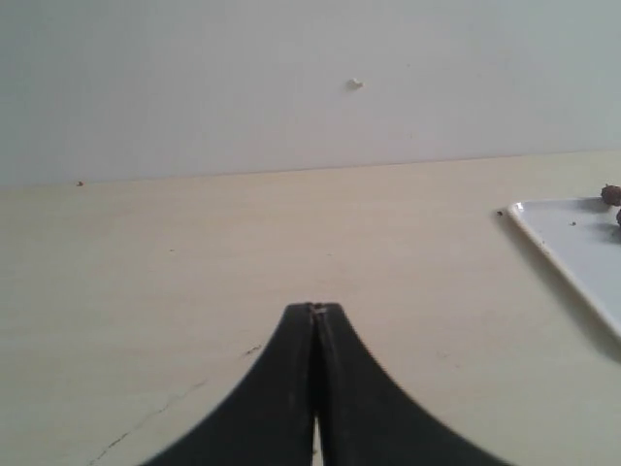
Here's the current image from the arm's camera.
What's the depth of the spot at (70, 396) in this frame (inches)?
About 13.8in.
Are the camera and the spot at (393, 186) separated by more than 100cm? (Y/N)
N.
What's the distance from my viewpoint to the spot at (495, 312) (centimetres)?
About 41.7cm.
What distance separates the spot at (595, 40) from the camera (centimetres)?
About 67.4cm.
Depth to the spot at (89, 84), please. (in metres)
About 0.616m.
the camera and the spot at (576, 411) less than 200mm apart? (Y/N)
N.
